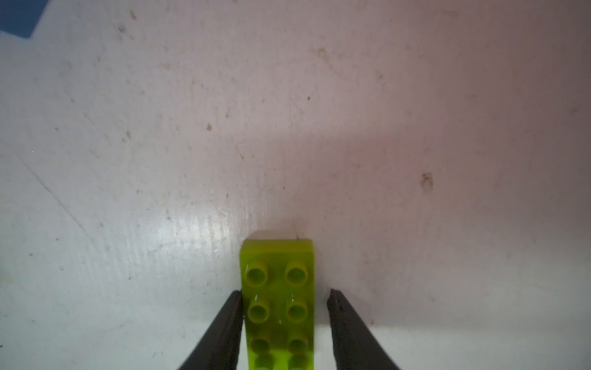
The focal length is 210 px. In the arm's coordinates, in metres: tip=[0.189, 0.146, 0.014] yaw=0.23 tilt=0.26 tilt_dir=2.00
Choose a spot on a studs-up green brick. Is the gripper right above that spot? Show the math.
Studs-up green brick: pixel (275, 262)
Where the gripper would land: (281, 302)
Offset right in the image ≈ -0.002 m
Offset up in the image ≈ 0.022 m
Image right, in the arm's axes = (cos(yaw), sin(yaw)) = (cos(0.23), sin(0.23)) = (0.974, 0.228)
Image up, in the arm's axes = (-sin(yaw), cos(yaw)) = (-0.228, 0.974)
Move = offset right · image right + offset up · image up = -0.002 · (0.974, 0.228) + 0.022 · (-0.228, 0.974) = (-0.007, 0.021) m
Target = tip + move = (0.189, 0.146) + (-0.007, 0.021) = (0.182, 0.167) m
Length of the move = √((-0.007)² + 0.021²) = 0.022 m
Lined up (within 0.02 m)? 0.022 ≥ 0.02, so no
